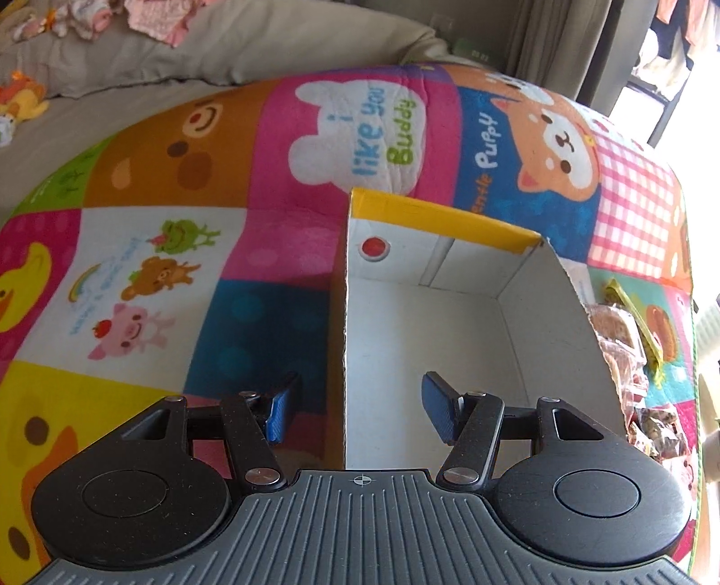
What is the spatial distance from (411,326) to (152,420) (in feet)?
0.654

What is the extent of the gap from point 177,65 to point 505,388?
1090 mm

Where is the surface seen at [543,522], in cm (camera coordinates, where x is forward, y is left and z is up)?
(4.3, -3.2, -3.9)

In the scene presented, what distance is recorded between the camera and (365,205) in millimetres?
224

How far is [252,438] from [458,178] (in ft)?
1.029

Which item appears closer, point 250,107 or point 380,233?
point 380,233

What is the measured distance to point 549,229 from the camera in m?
0.343

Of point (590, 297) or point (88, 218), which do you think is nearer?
point (88, 218)

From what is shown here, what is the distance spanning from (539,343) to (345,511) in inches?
8.78

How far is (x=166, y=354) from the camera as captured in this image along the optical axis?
0.638 feet

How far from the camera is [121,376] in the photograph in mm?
177

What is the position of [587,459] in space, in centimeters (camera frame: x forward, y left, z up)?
(5.7, -5.1, -3.6)

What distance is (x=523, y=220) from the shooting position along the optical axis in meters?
0.337

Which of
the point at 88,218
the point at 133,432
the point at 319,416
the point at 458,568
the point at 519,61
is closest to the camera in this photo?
the point at 458,568

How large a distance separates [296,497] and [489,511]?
0.036 metres

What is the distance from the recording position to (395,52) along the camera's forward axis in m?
0.711

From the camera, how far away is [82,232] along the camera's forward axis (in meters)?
0.268

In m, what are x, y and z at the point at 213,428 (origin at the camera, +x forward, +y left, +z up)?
(0.086, 0.044, -0.038)

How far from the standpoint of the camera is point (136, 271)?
252 millimetres

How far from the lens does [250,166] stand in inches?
11.47

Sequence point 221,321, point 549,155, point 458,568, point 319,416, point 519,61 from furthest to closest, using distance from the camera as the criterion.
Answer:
1. point 519,61
2. point 549,155
3. point 221,321
4. point 319,416
5. point 458,568

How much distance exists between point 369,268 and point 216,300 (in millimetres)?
119

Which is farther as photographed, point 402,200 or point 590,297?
point 590,297
